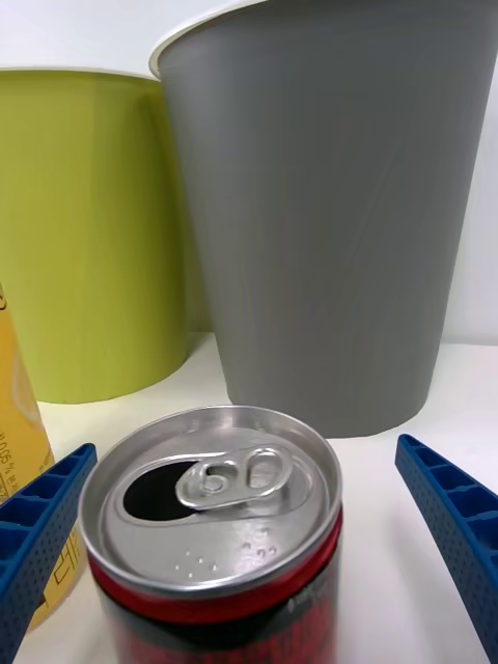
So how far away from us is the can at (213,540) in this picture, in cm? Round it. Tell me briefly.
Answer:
Roughly 7 cm from the viewpoint.
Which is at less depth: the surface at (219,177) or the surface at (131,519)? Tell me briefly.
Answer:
Looks like the surface at (131,519).
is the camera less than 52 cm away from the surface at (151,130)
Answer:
Yep.
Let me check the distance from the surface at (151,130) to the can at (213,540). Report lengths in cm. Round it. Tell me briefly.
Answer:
Estimated: 28 cm.
